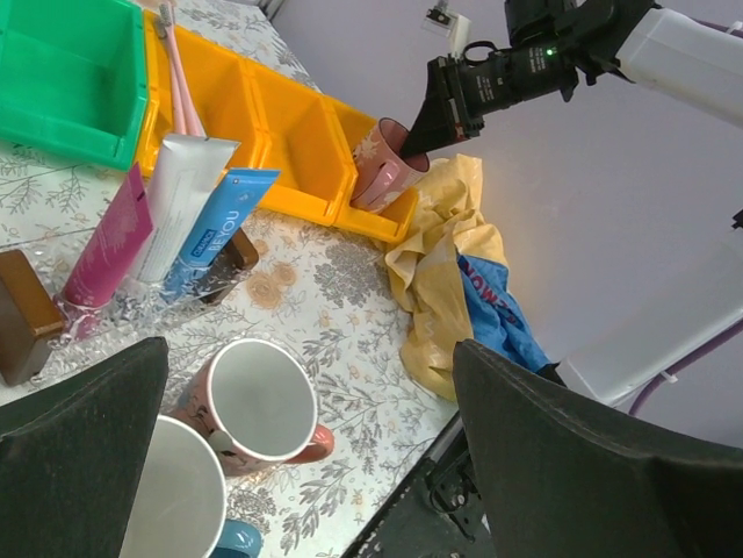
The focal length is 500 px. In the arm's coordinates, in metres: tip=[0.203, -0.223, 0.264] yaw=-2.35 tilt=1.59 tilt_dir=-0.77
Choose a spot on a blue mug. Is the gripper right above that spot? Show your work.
Blue mug: at (245, 537)
Spot straight below the gripper: (78, 535)
Offset right in the image ≈ 0.071 m
Offset up in the image ≈ -0.008 m
Image right, in the arm's axes = (cos(yaw), sin(yaw)) = (cos(-2.35), sin(-2.35)) = (-0.703, -0.711)
Image up, in the arm's axes = (-sin(yaw), cos(yaw)) = (0.711, -0.703)
Move = offset right * image right + offset up * image up = 0.071 * (-0.703, -0.711) + (-0.008) * (0.711, -0.703) = (-0.056, -0.045) m
Goal = tip + move = (0.203, -0.223) + (-0.056, -0.045) = (0.147, -0.268) m
Length of the move = sqrt((-0.056)^2 + (-0.045)^2) = 0.072 m
Lined up (within 0.02 m)? 0.072 >= 0.02, so no
